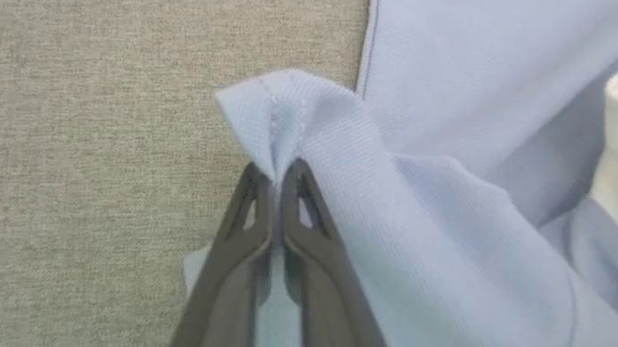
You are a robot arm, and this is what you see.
Q: Quick one: depth of the garment at 300,120?
A: 9.7 cm
Q: Range to point 515,244?
A: 13.2 cm
Q: Please report the distance between the lens and point 380,20.
A: 18.4 cm
Q: How far is point 542,98 from the garment at 300,120?
A: 13.7 cm
